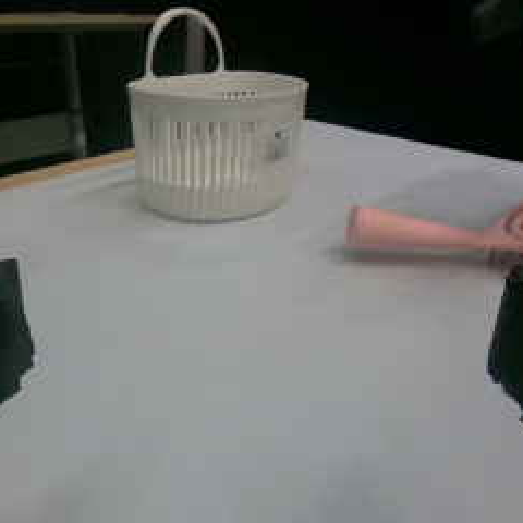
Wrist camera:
Does the basket near [219, 140] measure wider than 33 cm across? Write 1 for yes and 0 for no. -> 0
Camera distance of the hairbrush near [515, 234]? -> 32.2 cm.
If you stretched a string from the basket near [219, 140] straight to the hairbrush near [515, 234], how long would it be? -> 21.7 cm.
